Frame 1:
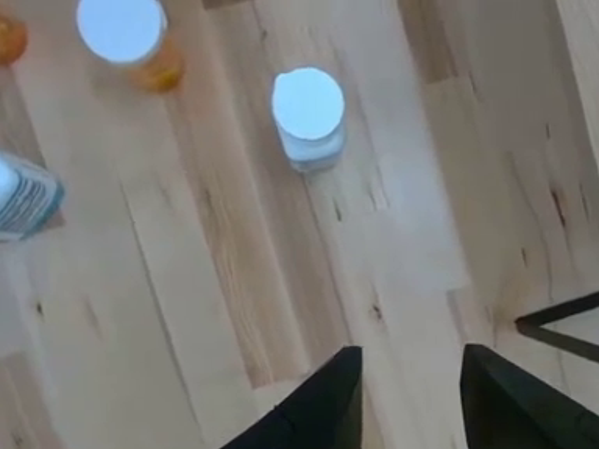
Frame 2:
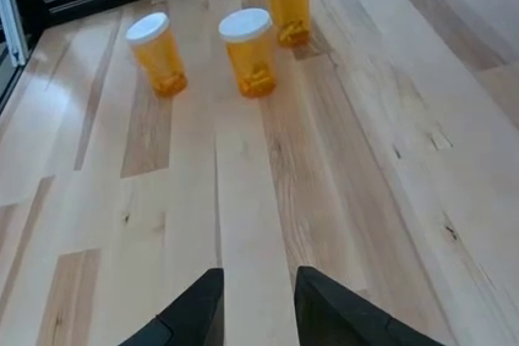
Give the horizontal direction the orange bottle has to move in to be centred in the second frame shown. right
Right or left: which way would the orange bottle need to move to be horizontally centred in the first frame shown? right
